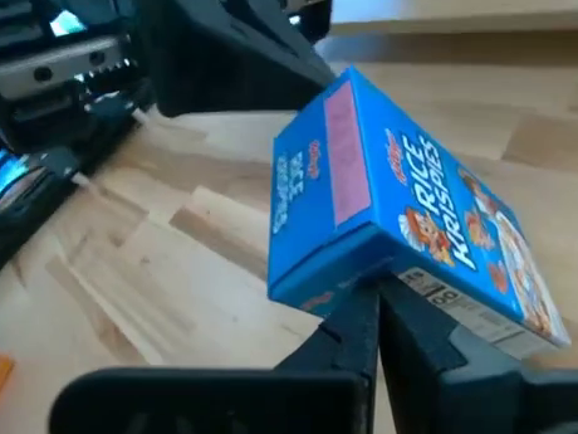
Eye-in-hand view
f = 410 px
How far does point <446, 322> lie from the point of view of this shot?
7.1 cm
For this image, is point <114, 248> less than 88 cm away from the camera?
Yes
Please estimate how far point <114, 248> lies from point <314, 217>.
34.4 cm
